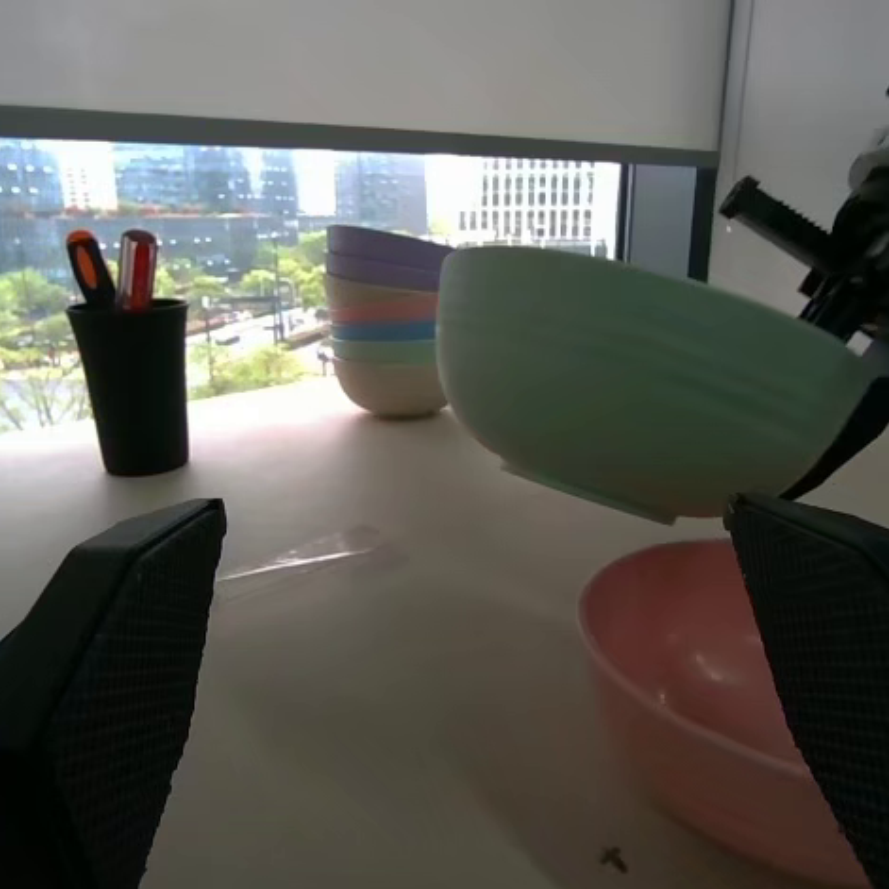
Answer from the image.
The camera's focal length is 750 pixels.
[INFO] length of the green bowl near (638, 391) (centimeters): 14
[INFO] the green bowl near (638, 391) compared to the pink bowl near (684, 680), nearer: green bowl
